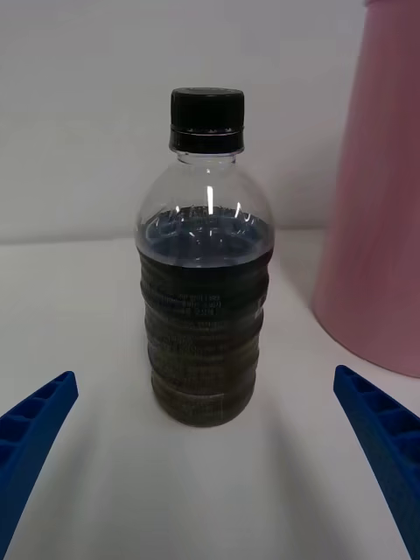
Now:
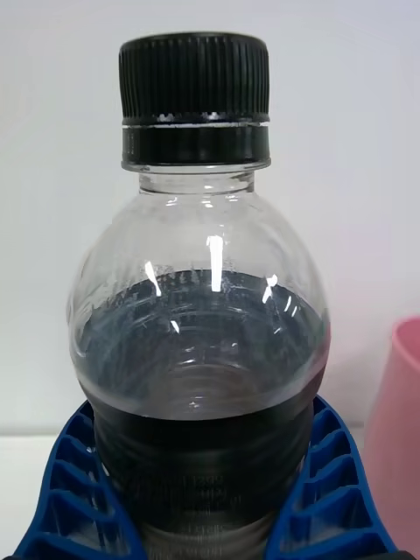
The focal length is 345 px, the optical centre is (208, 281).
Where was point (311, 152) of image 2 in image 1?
out of view
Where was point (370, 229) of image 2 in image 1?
out of view
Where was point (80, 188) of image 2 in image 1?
out of view
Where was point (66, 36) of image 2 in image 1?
out of view
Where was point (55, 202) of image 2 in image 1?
out of view
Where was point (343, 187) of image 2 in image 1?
out of view
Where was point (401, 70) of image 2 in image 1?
out of view
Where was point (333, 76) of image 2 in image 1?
out of view
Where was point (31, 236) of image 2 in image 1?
out of view
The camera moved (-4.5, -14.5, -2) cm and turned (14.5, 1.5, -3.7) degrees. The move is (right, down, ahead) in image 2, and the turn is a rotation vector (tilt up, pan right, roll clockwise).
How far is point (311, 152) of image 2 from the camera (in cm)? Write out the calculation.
Same point in image 1: out of view, so can't triangulate
Depth ≈ 36.1 cm
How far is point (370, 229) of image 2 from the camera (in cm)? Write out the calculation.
Same point in image 1: out of view, so can't triangulate
Depth ≈ 39.5 cm
